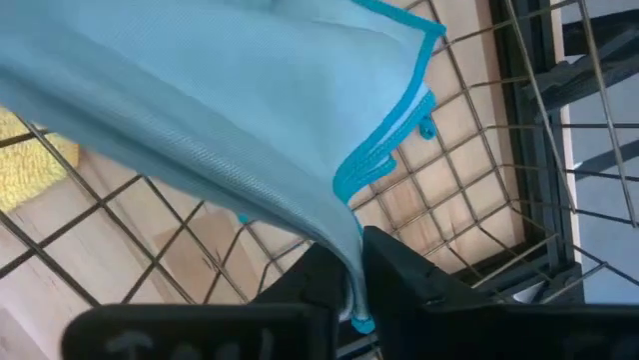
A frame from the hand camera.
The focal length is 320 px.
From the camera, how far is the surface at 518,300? Somewhere near 21.9 centimeters.
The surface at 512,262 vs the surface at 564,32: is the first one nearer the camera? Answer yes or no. no
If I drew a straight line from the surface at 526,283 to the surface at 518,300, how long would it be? About 1.3 centimeters apart.
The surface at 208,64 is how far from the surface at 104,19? Approximately 4.0 centimeters.
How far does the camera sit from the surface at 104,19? It's 12.2 centimeters away.
